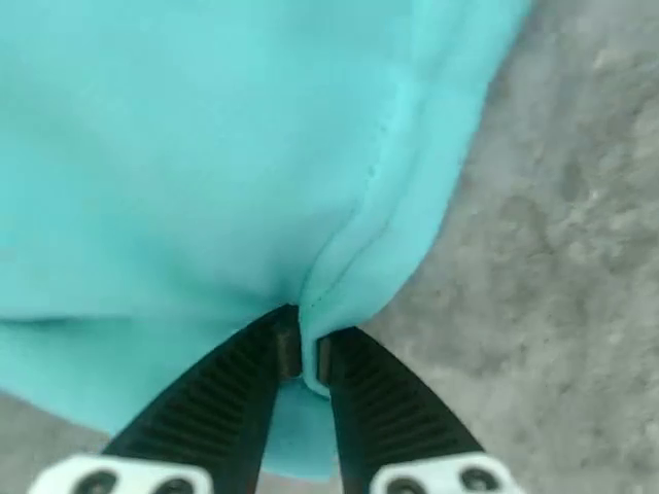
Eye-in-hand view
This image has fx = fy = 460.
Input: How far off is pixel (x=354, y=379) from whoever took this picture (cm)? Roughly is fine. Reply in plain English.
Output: I'd say 10 cm.
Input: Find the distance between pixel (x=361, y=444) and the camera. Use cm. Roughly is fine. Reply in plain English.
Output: 8 cm from the camera.
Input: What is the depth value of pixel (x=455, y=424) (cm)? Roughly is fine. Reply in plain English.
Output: It's about 9 cm away.
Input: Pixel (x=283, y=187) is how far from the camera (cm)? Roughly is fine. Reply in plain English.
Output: Somewhere near 12 cm.
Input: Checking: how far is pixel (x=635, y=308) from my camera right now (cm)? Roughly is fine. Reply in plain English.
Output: Its depth is about 12 cm.
